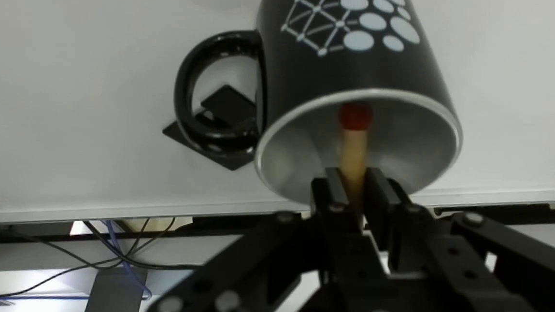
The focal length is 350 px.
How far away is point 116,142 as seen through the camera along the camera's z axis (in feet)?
0.964

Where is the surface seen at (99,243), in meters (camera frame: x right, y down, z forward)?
(-0.249, 0.123, 0.505)

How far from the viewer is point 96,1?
19.2cm

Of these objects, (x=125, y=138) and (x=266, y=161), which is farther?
(x=125, y=138)

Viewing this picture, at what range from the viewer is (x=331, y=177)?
0.160 metres

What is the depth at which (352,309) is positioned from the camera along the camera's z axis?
75 millimetres

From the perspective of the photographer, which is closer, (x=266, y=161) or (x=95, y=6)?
(x=266, y=161)

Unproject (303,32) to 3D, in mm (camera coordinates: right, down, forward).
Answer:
(9, -46, 130)

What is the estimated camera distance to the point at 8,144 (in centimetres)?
29.6

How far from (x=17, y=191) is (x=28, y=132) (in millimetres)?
113

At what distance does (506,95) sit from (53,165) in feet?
1.227

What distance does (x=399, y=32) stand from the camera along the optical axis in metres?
0.125

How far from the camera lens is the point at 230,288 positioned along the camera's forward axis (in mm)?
90

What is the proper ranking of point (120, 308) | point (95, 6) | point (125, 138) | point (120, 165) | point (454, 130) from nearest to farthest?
point (454, 130) → point (95, 6) → point (125, 138) → point (120, 165) → point (120, 308)

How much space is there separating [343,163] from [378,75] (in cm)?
5.7

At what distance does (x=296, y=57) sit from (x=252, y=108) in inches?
4.99

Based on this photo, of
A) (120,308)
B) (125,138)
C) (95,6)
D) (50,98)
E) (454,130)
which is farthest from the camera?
(120,308)

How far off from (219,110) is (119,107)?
0.241 ft

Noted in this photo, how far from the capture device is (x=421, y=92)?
11.0 centimetres

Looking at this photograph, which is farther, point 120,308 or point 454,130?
point 120,308

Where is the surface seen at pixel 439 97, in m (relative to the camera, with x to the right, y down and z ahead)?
(0.052, -0.019, 0.113)

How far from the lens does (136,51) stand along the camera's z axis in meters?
0.219

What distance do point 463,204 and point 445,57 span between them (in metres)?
0.195
